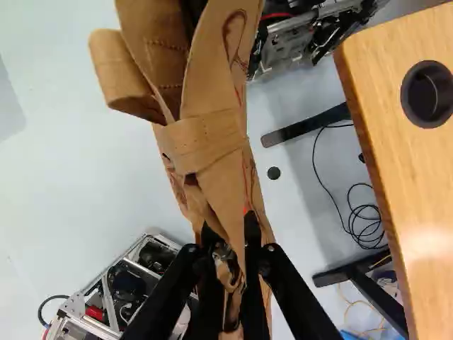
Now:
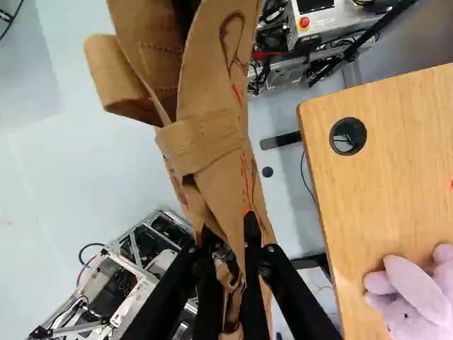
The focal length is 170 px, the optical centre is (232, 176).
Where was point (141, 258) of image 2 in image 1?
[121, 311]
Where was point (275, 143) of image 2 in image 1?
[279, 137]
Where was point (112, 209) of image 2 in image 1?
[92, 239]
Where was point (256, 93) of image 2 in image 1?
[251, 77]
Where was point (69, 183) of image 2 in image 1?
[39, 213]
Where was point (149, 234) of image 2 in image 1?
[133, 273]
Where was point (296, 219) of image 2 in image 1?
[314, 226]
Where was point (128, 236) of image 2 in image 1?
[99, 282]
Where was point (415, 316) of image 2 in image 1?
out of view
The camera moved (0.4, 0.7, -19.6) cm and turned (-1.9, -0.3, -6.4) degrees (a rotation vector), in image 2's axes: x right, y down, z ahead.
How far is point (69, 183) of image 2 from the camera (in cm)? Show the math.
Match in image 1: (39, 213)
Lens distortion: too large to triangulate
Estimated depth ≈ 112.9 cm
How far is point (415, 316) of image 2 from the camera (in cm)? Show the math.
Match in image 1: out of view, so can't triangulate
Estimated depth ≈ 30.3 cm
